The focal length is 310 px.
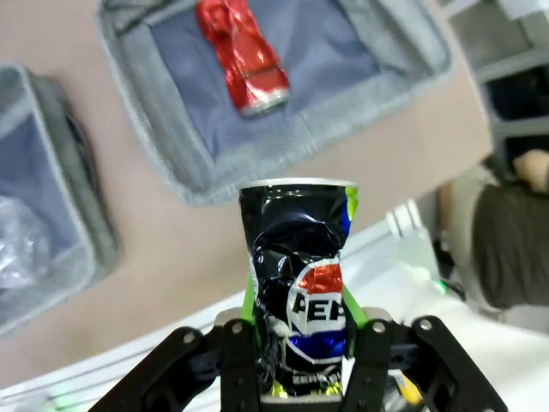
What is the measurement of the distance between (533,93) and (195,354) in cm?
154.1

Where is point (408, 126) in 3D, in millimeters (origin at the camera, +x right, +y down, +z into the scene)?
(153, -99, 336)

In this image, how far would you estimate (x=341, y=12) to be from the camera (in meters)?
0.300

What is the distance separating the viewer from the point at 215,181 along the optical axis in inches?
11.27

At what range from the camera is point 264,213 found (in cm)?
10.8

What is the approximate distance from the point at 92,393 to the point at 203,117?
54.2 centimetres

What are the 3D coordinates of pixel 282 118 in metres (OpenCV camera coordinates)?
(0.004, -0.093, 0.303)

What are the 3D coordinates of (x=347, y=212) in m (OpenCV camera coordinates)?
(0.025, 0.001, 0.109)

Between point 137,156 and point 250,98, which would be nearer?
point 250,98

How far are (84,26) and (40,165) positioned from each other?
0.163 meters

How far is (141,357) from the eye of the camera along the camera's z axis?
17.67 inches

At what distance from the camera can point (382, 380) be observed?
0.079 meters

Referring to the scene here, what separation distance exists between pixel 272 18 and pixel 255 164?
160mm

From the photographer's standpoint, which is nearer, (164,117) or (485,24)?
(164,117)

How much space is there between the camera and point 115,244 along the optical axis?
275 millimetres

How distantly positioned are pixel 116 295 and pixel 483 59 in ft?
5.765

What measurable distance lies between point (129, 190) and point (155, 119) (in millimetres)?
76

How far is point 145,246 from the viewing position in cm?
29.8

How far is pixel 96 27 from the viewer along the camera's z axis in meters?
0.201

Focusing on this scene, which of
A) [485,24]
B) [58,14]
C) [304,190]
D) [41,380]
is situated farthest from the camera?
[485,24]

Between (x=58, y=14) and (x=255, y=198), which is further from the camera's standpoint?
(x=58, y=14)

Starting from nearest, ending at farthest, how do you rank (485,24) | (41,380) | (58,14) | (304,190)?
(304,190) → (58,14) → (41,380) → (485,24)

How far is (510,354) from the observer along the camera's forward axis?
222 millimetres
